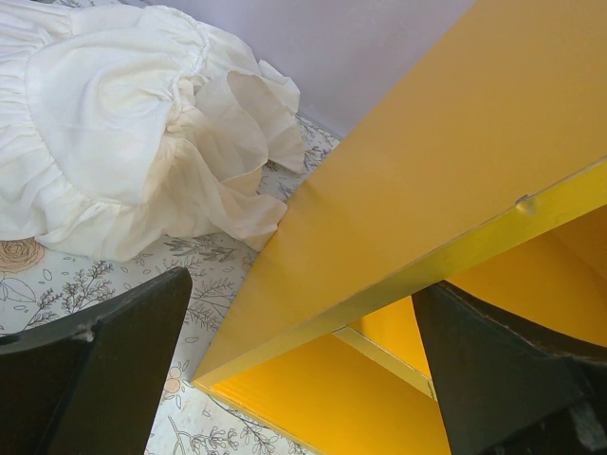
In this picture, how far from the camera is point (372, 370), in cm? Digits only. 38.4
From where the camera sits, does point (530, 51) lie nearer than point (555, 102)? Write 1 for yes and 0 for no. 0
In terms of depth, which comes first from the camera: point (181, 23) or point (456, 149)? point (456, 149)
